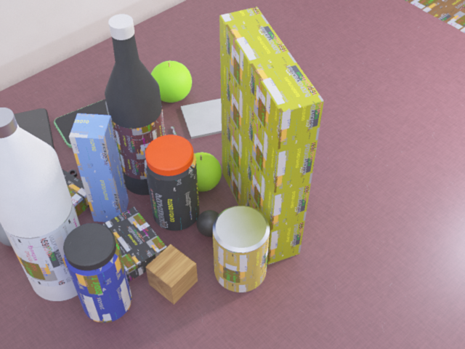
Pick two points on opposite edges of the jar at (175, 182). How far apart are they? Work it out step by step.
Actual span ~ 6.8 cm
Opposite edges: (148, 184), (196, 181)
Span in the image = sqrt((196 - 148)**2 + (184 - 181)**2) = 48 px
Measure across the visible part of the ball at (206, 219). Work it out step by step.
Actual span ~ 3.7 cm
Opposite edges: (202, 234), (209, 210)
Span in the image = sqrt((209 - 202)**2 + (234 - 210)**2) = 25 px
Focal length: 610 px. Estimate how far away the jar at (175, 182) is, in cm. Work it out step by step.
Depth = focal length * actual span / span in the image = 610 * 6.8 / 48 = 86.4 cm
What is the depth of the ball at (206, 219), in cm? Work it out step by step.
Depth = focal length * actual span / span in the image = 610 * 3.7 / 25 = 90.3 cm
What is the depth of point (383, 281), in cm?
86.1
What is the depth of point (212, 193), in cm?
96.3
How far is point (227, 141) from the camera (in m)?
0.897
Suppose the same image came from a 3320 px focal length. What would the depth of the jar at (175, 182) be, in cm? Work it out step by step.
Depth = focal length * actual span / span in the image = 3320 * 6.8 / 48 = 470.3 cm
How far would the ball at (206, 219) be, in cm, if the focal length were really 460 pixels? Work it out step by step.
Depth = focal length * actual span / span in the image = 460 * 3.7 / 25 = 68.1 cm
